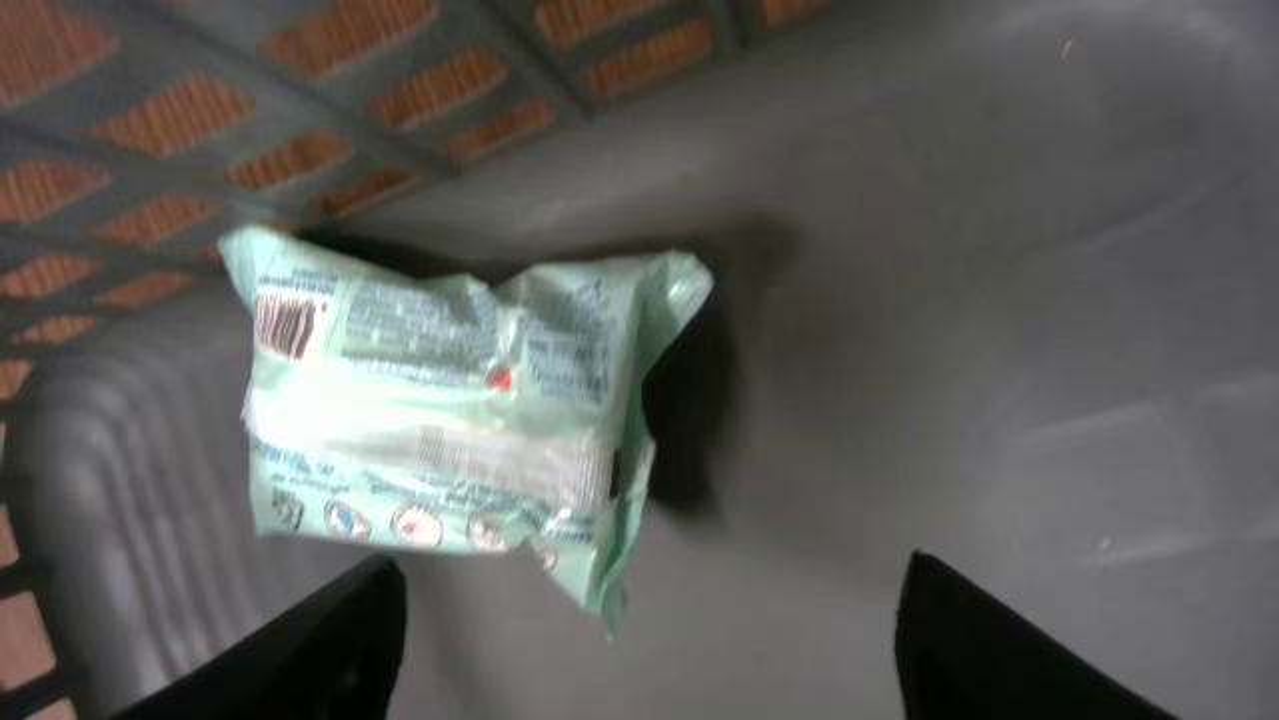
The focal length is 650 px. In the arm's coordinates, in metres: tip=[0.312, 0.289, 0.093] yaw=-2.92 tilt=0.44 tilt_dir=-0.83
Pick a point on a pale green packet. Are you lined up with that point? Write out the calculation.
Pale green packet: at (450, 439)
Where the gripper would land: (712, 463)
Offset right in the image ≈ -0.057 m
Offset up in the image ≈ 0.011 m
Image right, in the arm's axes = (cos(yaw), sin(yaw)) = (cos(-2.92), sin(-2.92)) = (-0.976, -0.220)
Image up, in the arm's axes = (-sin(yaw), cos(yaw)) = (0.220, -0.976)
Move = offset right · image right + offset up · image up = -0.057 · (-0.976, -0.220) + 0.011 · (0.220, -0.976) = (0.058, 0.002) m
New position = tip + move = (0.312, 0.289) + (0.058, 0.002) = (0.370, 0.291) m
Length of the move = √(0.058² + 0.002²) = 0.058 m
Lined up (within 0.02 m)? 0.058 ≥ 0.02, so no
